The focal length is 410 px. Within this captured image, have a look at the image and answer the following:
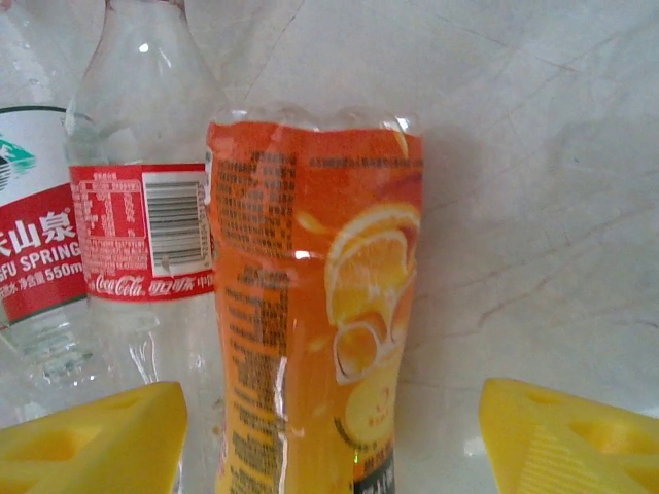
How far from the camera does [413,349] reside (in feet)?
0.485

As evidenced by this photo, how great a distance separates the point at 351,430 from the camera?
0.360 feet

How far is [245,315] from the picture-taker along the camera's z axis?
103 millimetres

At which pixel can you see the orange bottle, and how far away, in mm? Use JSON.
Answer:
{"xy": [309, 309], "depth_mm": 96}

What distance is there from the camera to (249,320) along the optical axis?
0.103 m

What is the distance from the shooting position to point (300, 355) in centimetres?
10.1

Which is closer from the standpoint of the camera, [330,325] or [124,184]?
[330,325]

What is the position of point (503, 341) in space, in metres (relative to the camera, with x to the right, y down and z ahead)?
(0.058, 0.030, 0.131)

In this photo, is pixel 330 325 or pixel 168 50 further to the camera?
pixel 168 50

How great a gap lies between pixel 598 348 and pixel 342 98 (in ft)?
0.375

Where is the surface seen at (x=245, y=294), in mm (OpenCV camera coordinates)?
(-20, 12, 101)

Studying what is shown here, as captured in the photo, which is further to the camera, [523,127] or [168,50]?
[168,50]

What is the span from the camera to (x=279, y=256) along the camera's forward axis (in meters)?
0.094

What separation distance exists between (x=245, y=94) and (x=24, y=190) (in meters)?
0.106

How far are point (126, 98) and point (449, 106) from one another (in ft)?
0.346

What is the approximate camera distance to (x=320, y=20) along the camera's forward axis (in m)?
0.144

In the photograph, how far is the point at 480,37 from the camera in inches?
4.65

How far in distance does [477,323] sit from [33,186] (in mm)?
190
